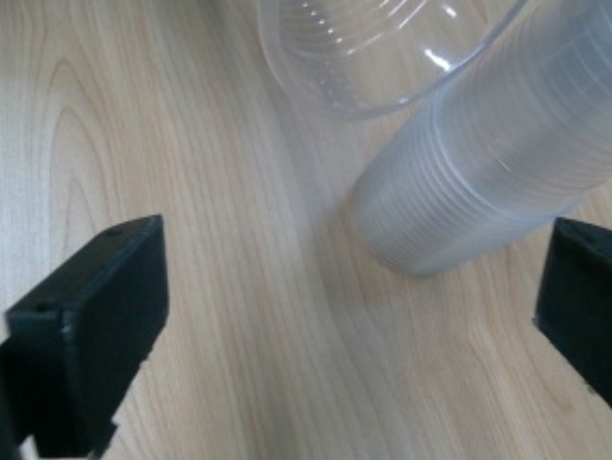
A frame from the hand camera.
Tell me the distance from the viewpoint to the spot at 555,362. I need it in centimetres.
25.6 centimetres
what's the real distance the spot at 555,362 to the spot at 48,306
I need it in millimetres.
265 millimetres
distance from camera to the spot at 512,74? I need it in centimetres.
14.2 centimetres
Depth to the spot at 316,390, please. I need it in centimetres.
21.8 centimetres
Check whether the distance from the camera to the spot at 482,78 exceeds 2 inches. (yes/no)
Yes
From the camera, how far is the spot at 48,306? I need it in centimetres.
6.4 centimetres
